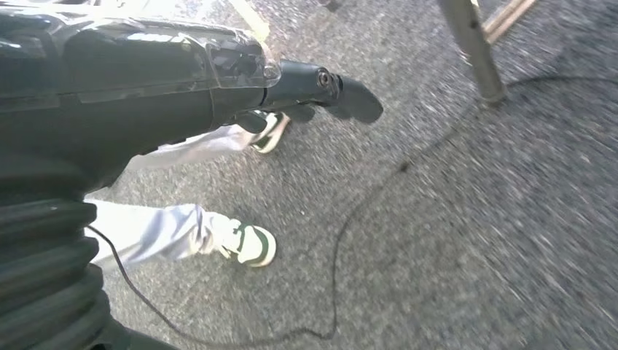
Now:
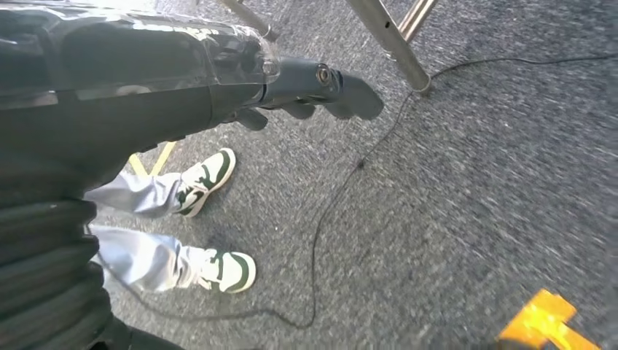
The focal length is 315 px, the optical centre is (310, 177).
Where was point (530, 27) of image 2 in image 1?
out of view
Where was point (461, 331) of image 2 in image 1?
out of view
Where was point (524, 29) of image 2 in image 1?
out of view
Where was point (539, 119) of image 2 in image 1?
out of view
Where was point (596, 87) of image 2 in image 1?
out of view
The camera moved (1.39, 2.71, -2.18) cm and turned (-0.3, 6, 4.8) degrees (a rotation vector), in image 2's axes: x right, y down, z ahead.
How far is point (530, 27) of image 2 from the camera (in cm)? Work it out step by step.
Match in image 1: out of view, so can't triangulate
Depth by eye ≈ 22.6 cm
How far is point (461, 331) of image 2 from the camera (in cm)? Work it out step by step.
Match in image 1: out of view, so can't triangulate
Depth by eye ≈ 21.6 cm
